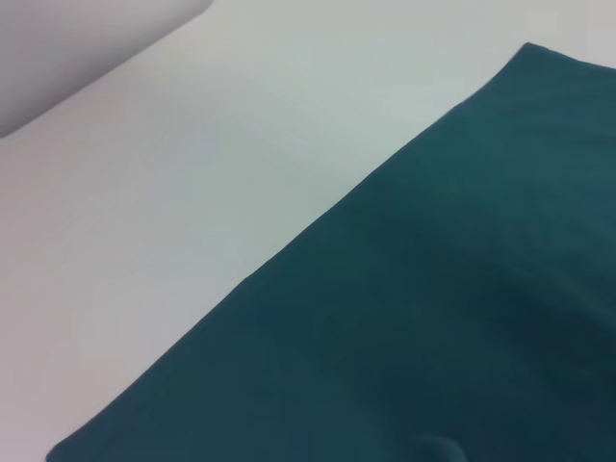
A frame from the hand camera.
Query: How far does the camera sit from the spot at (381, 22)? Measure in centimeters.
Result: about 66.0 centimeters
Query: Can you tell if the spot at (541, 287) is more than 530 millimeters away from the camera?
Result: no
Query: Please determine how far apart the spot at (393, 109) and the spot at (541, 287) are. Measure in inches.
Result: about 9.3 inches
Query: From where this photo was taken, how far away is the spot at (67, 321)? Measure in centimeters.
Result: about 46.3 centimeters
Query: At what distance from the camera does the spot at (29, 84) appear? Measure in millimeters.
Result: about 700 millimeters
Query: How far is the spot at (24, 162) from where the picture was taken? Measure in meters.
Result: about 0.652 meters
